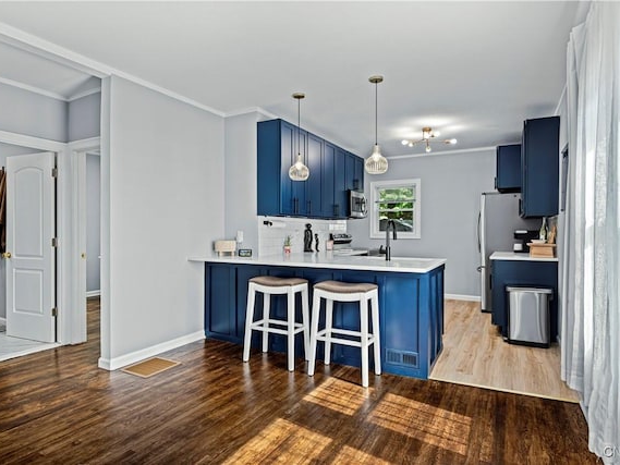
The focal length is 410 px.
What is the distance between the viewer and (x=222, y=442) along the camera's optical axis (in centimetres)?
230

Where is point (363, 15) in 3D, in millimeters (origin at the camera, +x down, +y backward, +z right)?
(-1388, -2636, 341)

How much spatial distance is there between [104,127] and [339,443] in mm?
3109

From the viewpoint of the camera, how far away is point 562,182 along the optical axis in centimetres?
395

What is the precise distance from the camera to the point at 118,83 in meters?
3.53

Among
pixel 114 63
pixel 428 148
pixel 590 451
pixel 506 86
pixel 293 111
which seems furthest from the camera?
pixel 428 148

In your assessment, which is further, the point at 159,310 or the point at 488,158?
the point at 488,158

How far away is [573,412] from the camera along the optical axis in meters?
2.73

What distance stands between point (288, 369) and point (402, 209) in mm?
4669

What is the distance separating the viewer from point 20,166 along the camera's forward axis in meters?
4.40

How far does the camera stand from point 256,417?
2.60 meters

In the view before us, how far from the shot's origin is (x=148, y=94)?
3.84 m

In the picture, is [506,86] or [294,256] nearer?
[506,86]

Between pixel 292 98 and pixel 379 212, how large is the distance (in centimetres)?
385

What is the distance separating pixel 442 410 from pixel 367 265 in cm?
128

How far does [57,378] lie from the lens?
3252mm

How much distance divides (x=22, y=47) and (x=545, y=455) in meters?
4.23

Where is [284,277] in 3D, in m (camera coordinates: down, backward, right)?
(0.44, -4.05, -0.25)

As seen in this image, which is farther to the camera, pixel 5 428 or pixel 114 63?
pixel 114 63

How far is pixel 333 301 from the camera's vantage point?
366 cm

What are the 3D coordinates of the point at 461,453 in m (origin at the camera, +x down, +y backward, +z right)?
(1.18, -2.22, 0.81)

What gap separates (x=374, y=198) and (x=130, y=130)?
195 inches

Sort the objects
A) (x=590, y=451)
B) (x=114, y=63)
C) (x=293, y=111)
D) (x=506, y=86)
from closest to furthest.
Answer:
(x=590, y=451), (x=114, y=63), (x=506, y=86), (x=293, y=111)
